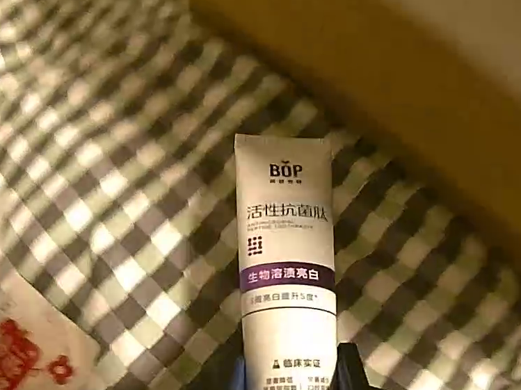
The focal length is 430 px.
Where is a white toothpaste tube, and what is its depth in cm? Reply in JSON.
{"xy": [288, 306], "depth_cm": 11.2}
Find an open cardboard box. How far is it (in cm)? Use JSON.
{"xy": [465, 7], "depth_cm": 8.3}
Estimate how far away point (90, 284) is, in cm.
15.1
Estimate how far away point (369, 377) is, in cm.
14.3
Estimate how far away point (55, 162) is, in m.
0.172
